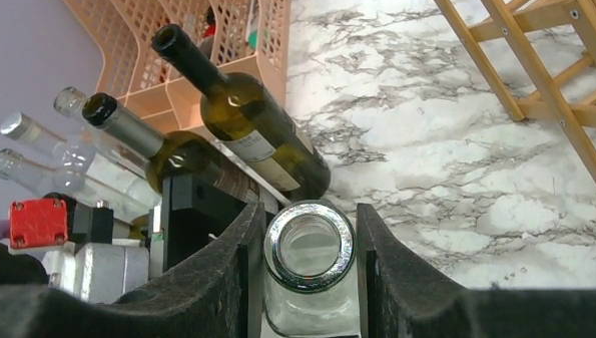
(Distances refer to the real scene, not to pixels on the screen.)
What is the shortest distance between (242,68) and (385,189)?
28.1cm

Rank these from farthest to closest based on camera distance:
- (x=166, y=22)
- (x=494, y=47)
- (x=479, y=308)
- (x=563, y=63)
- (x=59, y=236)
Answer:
(x=166, y=22) → (x=494, y=47) → (x=563, y=63) → (x=59, y=236) → (x=479, y=308)

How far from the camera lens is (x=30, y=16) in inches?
29.16

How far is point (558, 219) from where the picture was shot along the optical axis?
0.436 meters

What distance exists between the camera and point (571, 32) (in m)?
0.522

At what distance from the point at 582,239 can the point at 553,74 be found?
0.688 ft

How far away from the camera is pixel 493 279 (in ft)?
1.445

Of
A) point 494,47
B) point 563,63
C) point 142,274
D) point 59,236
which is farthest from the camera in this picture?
point 494,47

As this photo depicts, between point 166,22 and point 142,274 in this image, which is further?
point 166,22

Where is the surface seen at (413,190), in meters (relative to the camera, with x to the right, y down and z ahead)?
(0.142, 0.026, 0.524)

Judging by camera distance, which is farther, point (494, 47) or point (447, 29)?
point (447, 29)

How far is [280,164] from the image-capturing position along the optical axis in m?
0.493

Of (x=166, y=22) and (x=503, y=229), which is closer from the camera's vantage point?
(x=503, y=229)

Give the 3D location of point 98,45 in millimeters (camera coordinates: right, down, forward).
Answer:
(-353, -220, 792)

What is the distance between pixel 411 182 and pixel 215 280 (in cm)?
47.1

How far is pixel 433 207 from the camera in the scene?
50.3 centimetres

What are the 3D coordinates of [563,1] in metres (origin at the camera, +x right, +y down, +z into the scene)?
(0.194, -0.122, 0.299)

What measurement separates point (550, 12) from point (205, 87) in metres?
0.300

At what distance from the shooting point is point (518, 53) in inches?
15.18

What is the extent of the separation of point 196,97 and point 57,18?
0.973 feet

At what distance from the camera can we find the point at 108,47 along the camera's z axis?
81.1cm

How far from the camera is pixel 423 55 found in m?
0.609

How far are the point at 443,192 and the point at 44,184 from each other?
1.488 ft
